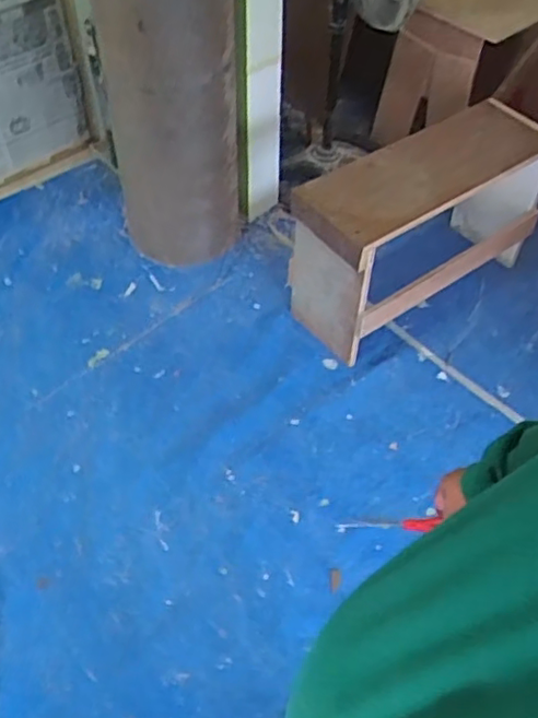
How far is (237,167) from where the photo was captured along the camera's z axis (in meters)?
1.886

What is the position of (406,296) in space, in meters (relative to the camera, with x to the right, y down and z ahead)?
(0.341, -0.155, 1.713)

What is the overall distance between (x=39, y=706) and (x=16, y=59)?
5.821 ft

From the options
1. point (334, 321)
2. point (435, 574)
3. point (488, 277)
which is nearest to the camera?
point (435, 574)

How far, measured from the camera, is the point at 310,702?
0.384m

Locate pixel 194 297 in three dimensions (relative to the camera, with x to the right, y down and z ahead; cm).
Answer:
(-21.2, -17.3, 194.3)

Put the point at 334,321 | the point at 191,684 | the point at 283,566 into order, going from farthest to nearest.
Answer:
the point at 334,321, the point at 283,566, the point at 191,684

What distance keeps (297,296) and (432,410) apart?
1.531 ft

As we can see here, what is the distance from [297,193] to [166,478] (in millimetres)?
722

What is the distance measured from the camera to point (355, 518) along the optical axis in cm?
154.3

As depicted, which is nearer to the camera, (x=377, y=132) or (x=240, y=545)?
(x=240, y=545)

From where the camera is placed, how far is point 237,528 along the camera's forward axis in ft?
4.994

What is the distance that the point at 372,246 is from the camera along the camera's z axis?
1455mm

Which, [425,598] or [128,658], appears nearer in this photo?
[425,598]

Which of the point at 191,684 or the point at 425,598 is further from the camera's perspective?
the point at 191,684

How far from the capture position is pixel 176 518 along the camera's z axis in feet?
5.054

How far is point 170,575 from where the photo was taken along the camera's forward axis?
1456 mm

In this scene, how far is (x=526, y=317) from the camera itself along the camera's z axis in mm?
1868

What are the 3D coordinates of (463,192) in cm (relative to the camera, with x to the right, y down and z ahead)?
(44.1, -37.7, 157.0)

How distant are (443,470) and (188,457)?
606mm

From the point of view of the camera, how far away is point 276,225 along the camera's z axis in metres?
2.088

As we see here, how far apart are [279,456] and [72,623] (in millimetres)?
581

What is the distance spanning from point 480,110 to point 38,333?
1284 mm
